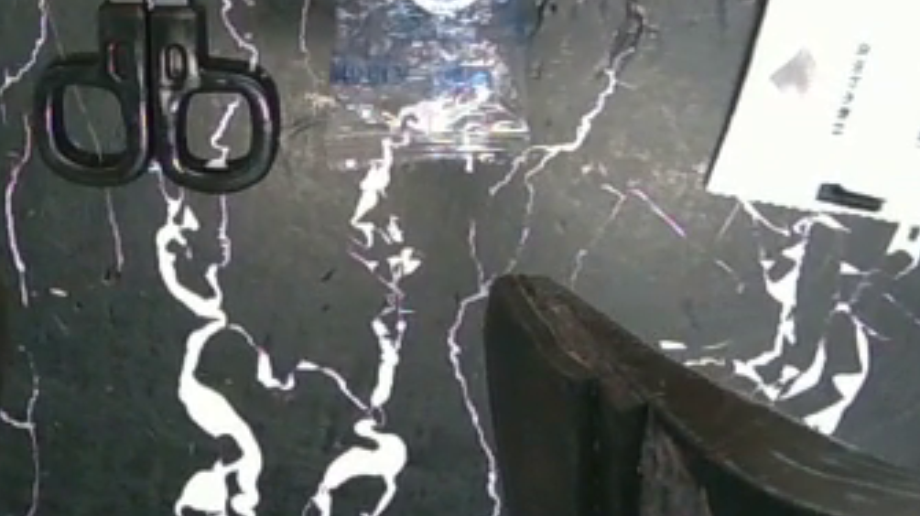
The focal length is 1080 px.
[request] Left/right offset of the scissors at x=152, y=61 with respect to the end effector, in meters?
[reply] Left 0.027 m
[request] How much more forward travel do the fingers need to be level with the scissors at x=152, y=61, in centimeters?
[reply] 10.8 cm
